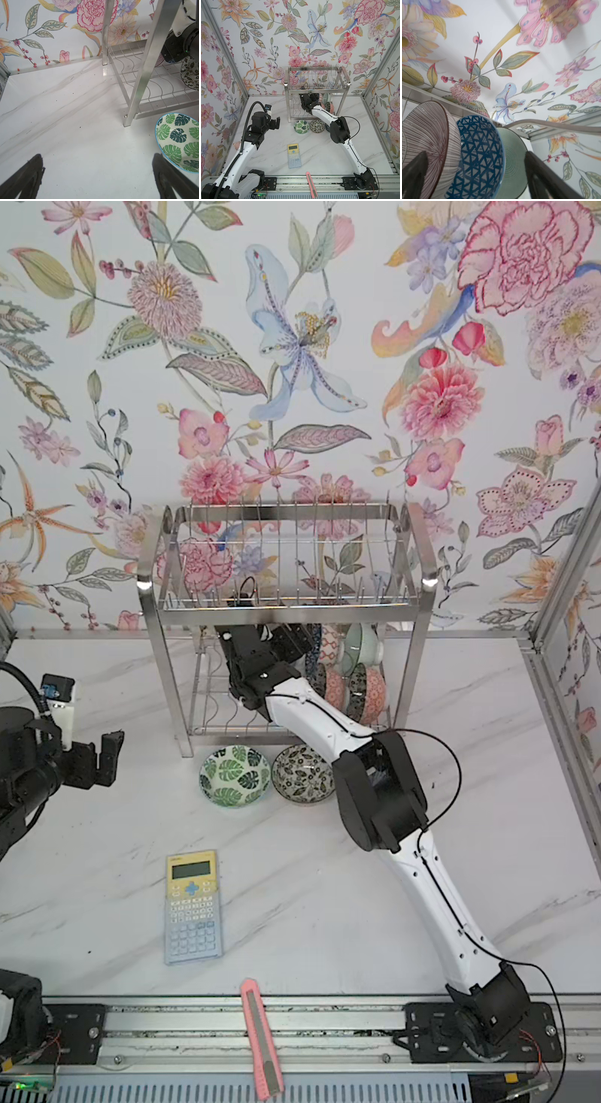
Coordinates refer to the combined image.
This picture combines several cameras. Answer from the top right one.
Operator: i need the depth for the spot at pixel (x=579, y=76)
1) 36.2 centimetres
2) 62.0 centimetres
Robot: 1
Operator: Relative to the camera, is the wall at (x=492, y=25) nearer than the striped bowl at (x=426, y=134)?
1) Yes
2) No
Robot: 2
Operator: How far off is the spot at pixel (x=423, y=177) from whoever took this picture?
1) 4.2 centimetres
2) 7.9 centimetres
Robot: 2
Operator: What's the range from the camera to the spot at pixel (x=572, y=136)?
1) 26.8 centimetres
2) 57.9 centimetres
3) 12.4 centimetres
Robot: 2
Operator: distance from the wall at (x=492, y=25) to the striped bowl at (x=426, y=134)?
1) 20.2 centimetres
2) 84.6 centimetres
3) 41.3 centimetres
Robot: 1
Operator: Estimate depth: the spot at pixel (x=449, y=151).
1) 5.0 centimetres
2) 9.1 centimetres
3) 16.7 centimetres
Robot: 2
